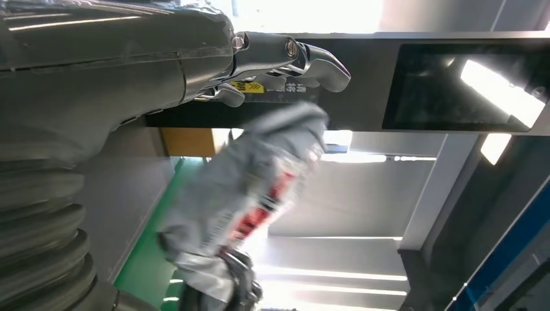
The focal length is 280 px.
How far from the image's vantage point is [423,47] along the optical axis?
1.313 ft

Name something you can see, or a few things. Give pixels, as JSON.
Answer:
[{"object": "package", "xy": [259, 181]}]

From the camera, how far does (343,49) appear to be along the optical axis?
1.327ft

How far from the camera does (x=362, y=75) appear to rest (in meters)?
0.423
